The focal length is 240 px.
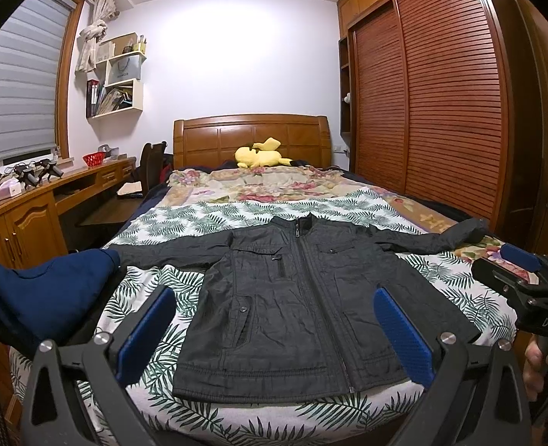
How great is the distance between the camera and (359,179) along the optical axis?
162.4 cm

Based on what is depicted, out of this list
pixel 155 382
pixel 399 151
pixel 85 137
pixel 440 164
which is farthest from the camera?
pixel 85 137

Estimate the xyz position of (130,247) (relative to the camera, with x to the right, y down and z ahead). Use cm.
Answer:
(-47.5, 8.3, 67.3)

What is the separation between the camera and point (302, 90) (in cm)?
204.5

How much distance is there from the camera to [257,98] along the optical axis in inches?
78.96

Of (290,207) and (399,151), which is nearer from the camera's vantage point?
(290,207)

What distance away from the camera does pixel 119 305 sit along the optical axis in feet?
1.32

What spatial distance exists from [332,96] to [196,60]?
1.40 meters

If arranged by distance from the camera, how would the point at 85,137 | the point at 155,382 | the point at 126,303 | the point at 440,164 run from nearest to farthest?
the point at 155,382, the point at 126,303, the point at 440,164, the point at 85,137

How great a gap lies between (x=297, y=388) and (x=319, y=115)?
7.674 ft

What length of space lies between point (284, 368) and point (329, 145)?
7.157ft

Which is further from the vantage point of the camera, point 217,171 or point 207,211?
point 217,171

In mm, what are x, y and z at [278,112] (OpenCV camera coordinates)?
(44, -1054, 2087)

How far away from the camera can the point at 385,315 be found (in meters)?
0.10

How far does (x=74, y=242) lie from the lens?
3.507ft

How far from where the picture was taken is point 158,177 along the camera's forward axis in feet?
5.18

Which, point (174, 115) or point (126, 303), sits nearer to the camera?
point (126, 303)

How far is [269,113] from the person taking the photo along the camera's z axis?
2035mm

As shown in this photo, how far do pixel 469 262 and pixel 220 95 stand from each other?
7.271 feet

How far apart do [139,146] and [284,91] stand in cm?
151.0

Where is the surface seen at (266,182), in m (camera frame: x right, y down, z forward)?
(-0.054, -0.294, 1.688)

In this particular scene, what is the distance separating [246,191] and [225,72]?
1312 millimetres

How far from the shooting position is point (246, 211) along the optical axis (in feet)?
3.44
